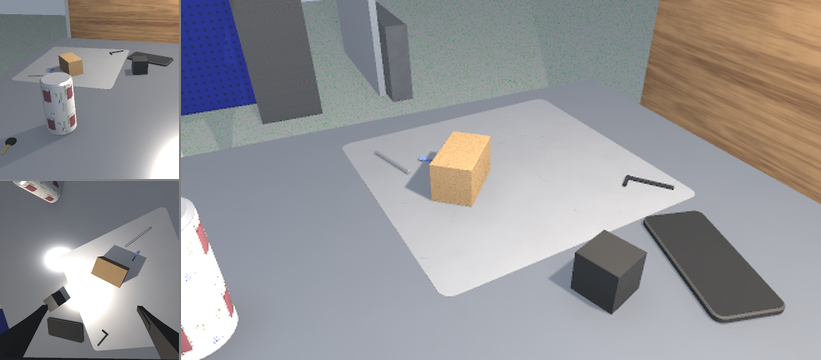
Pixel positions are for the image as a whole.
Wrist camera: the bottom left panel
How far past the fingertips, in the pointing direction, is the cube at pixel 54,300, in m? Approx. 0.252 m.
Is moving up or moving down in the wrist cam view what aims the gripper at the bolt? Go up to aim at the bolt.
tool tip to the hex key, in tool frame
Measure in m. The fingertips need to go 0.036 m to the right, 0.250 m down and 0.220 m forward.
With respect to the gripper, is the cube at pixel 54,300 located on the left or on the right? Left, that's it.
Which of these is nearer to the robot's fingertips: the driver bit or the can? Closer one's the driver bit.
